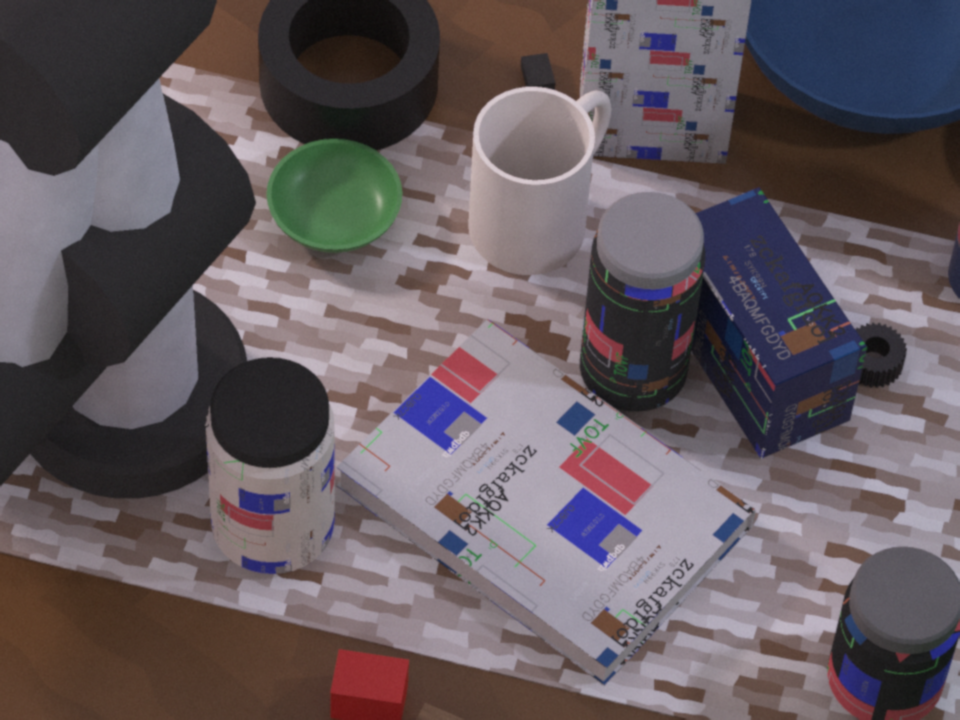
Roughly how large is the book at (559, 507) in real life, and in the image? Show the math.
Physical size ≈ 20.6 cm
Edge pixels: (409, 395), (683, 599)
Size in pixels = √((683 - 409)² + (599 - 395)²) = 342 px
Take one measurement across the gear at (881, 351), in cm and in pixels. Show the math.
Physical size ≈ 3.9 cm
Edge pixels: (880, 323), (884, 385)
Size in pixels = √((884 - 880)² + (385 - 323)²) = 62 px
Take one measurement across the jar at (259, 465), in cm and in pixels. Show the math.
Physical size ≈ 7.1 cm
Edge pixels: (208, 465), (334, 465)
Size in pixels = 334 - 208 = 126 px
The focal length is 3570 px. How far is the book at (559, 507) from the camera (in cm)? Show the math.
Depth = focal length · physical size / size in pixels = 3570 · 20.6 / 342 = 215.0 cm
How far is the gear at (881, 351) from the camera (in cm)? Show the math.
Depth = focal length · physical size / size in pixels = 3570 · 3.9 / 62 = 224.6 cm
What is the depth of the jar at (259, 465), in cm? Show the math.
Depth = focal length · physical size / size in pixels = 3570 · 7.1 / 126 = 201.2 cm
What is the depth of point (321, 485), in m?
2.024
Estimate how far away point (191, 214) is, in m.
1.963
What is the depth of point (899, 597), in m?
1.975
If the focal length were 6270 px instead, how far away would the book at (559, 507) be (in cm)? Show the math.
Depth = focal length · physical size / size in pixels = 6270 · 20.6 / 342 = 377.7 cm
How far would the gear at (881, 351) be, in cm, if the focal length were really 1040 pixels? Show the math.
Depth = focal length · physical size / size in pixels = 1040 · 3.9 / 62 = 65.4 cm
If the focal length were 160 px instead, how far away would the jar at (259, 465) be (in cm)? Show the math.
Depth = focal length · physical size / size in pixels = 160 · 7.1 / 126 = 9.0 cm
